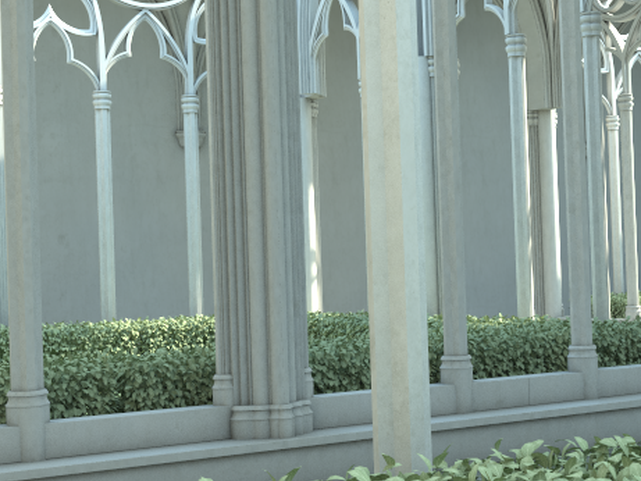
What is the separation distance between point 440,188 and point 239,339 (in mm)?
2095

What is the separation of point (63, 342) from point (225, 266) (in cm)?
756

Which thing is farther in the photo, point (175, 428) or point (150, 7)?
point (150, 7)

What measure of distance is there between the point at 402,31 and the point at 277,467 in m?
5.05

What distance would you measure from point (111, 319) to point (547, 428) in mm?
8817

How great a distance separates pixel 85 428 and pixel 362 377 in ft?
7.68

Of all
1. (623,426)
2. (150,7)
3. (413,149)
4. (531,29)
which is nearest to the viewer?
(413,149)

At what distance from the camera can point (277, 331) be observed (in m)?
8.59

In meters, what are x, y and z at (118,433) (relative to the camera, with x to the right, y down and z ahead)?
(-1.33, 1.27, 8.27)

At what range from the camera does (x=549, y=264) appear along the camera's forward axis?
66.8 feet

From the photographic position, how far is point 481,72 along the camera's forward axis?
82.9 ft

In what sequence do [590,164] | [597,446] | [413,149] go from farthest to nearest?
1. [590,164]
2. [413,149]
3. [597,446]

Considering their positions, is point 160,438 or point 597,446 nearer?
point 597,446

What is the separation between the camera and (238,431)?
8576 mm

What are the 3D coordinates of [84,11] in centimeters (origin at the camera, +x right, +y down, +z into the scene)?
(-402, -391, 2144)

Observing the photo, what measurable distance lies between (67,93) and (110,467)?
14.2 metres

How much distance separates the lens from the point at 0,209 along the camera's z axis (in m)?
16.4

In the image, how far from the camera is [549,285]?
20.3 m

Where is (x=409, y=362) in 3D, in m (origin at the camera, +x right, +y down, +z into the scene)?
(0.29, 0.39, 3.94)

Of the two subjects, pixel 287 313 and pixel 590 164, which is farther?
pixel 590 164

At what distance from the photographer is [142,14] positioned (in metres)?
17.5

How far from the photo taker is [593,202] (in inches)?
490

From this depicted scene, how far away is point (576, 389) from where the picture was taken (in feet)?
33.1
